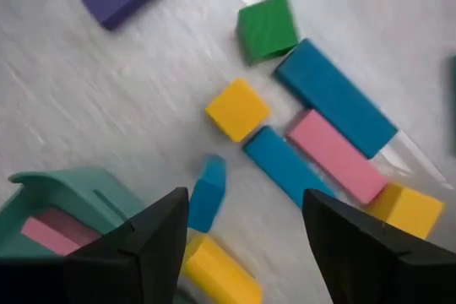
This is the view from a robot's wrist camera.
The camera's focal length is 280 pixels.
Looking at a see-through print of this image from the printed side, is the long blue bar block at pixel x=334, y=96 to the right or left of the yellow cube block at pixel x=238, y=110?
a) right b) left
a) right
If I tell a helper to swap the green cube block at pixel x=267, y=30 with the pink bar block at pixel x=337, y=155, in which direction would they carry the pink bar block at pixel x=337, y=155 across the image, right or left?
a) right b) left
b) left
Loading items starting from the right side of the image, is the yellow cube block at pixel x=238, y=110 loaded before or after the long blue bar block at pixel x=334, y=96?
a) after b) before
a) after
In a y-up frame laid over the photo, is the y component of the offset vector from the long blue bar block at pixel x=334, y=96 toward the green cube block at pixel x=267, y=30 positive or negative?
a) positive b) negative
a) positive
